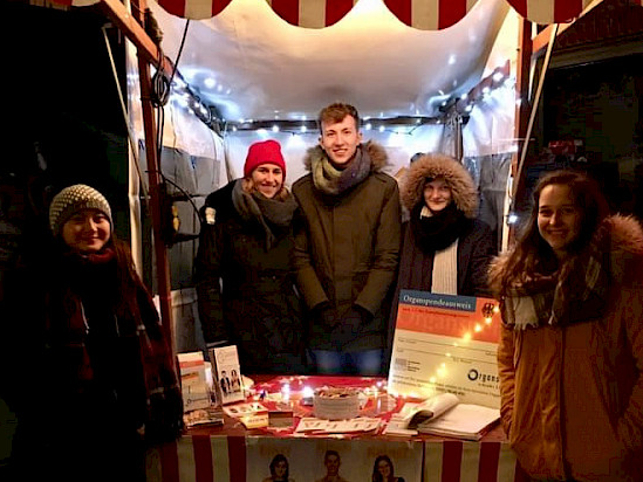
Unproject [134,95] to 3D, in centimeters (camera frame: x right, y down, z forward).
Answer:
(-61, -47, 213)

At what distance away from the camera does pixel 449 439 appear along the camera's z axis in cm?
179

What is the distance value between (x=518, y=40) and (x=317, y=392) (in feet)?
4.32

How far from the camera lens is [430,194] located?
2369 mm

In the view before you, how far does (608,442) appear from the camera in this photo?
60.1 inches

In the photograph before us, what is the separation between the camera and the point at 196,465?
182 cm

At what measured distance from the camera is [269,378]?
7.82 ft

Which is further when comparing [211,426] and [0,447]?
[0,447]

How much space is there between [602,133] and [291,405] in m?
2.01

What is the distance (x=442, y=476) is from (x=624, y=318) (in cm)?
66

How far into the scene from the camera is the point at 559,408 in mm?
1567

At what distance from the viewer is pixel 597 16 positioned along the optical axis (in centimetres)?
300

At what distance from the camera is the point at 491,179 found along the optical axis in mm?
2696

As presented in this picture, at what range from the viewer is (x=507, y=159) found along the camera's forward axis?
2.34 meters

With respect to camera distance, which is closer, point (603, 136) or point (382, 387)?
point (382, 387)

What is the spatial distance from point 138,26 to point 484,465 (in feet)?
5.16

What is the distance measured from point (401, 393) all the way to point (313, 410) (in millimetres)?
316

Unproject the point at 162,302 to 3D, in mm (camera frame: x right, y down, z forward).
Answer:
(-496, 191, 2042)

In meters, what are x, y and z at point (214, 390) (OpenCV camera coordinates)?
(-0.33, 0.47, 2.05)

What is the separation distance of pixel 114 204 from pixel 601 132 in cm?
221

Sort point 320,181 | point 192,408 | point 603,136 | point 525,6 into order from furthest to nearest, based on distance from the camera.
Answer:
point 603,136, point 320,181, point 192,408, point 525,6

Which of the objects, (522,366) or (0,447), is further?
(0,447)

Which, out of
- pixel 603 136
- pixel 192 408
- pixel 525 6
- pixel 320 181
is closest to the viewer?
pixel 525 6
